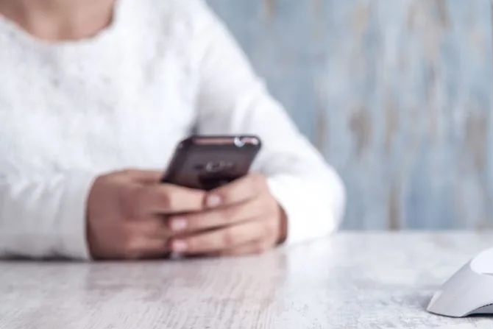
1. Estimate depth: the smartphone @ (211, 160). In cm, please.
~97.1 centimetres
